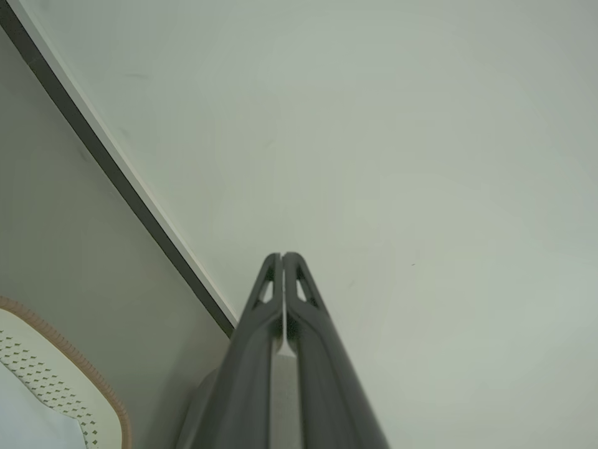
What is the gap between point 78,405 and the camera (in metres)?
0.371

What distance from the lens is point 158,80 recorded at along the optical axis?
55.7cm

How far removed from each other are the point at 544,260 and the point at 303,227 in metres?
0.584

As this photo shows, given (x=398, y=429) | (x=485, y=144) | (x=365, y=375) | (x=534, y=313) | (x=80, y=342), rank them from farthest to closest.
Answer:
(x=398, y=429)
(x=365, y=375)
(x=534, y=313)
(x=485, y=144)
(x=80, y=342)

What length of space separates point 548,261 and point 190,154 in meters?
0.869

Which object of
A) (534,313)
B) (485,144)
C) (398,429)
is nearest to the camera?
(485,144)

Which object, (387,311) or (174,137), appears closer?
(174,137)

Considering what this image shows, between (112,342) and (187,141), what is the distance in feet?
1.416

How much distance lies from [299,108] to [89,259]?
0.505 meters

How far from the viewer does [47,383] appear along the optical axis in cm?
35.2

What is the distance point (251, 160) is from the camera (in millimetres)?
636

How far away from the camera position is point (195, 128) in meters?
0.603

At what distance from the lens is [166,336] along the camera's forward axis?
2.303ft

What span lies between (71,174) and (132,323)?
336 millimetres

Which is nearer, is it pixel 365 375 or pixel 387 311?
pixel 387 311

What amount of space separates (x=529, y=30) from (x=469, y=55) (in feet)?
0.313

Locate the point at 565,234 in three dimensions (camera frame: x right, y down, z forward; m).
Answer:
(0.605, 0.023, 0.708)

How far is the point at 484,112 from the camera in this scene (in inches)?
22.80

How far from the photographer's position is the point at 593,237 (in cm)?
70.8

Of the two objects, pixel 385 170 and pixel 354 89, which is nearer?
pixel 354 89

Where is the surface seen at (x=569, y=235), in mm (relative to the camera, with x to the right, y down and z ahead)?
(614, 25, 708)

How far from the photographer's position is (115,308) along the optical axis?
588mm

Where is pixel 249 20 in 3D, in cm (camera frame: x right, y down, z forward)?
(-8.3, -34.0, 50.8)
